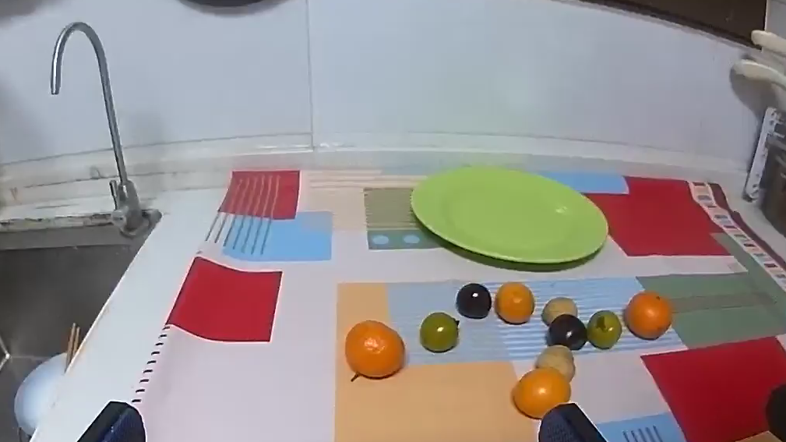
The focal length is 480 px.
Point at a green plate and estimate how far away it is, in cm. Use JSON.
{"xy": [505, 214], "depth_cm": 50.6}
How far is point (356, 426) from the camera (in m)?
0.285
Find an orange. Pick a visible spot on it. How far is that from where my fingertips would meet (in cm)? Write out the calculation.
Where the fingertips would meet: pixel (341, 395), depth: about 13.1 cm
Orange: pixel (371, 344), depth: about 30.4 cm
Ahead = object depth - fingertip depth = 30.4 - 13.1 = 17.3 cm
Right of the fingertips: about 1.9 cm
Down from the fingertips: about 1.3 cm
Total distance = sqrt(ahead^2 + right^2 + down^2) = sqrt(17.3^2 + 1.9^2 + 1.3^2) = 17.5 cm
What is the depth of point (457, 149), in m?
0.578
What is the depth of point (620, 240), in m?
0.468
